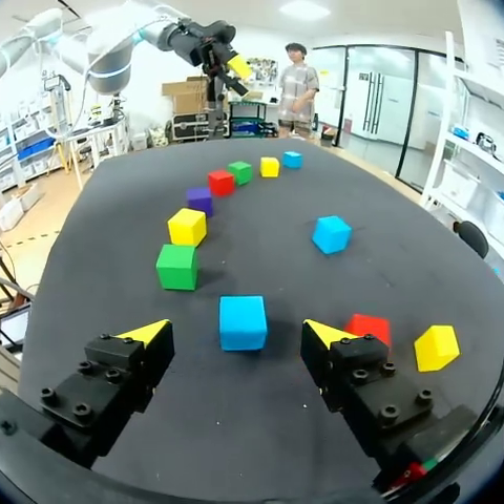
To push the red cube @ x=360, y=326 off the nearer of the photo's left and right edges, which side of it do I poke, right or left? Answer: left
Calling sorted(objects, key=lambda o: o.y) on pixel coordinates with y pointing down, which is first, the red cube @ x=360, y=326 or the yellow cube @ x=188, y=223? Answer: the yellow cube
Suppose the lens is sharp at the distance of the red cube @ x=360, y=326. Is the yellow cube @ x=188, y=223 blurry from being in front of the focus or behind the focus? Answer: behind the focus
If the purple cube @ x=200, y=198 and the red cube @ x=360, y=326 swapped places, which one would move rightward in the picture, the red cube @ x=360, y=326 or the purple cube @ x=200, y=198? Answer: the purple cube
